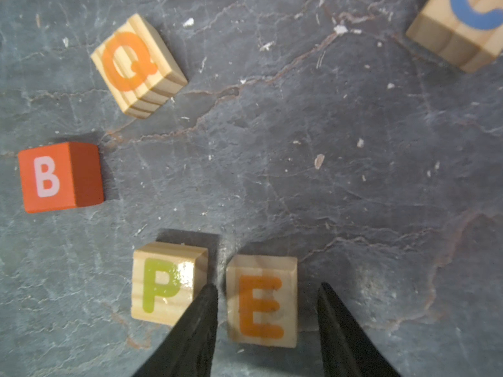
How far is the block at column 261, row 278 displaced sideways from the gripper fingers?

0.3 cm left

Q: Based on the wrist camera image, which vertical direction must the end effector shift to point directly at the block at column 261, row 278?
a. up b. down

a

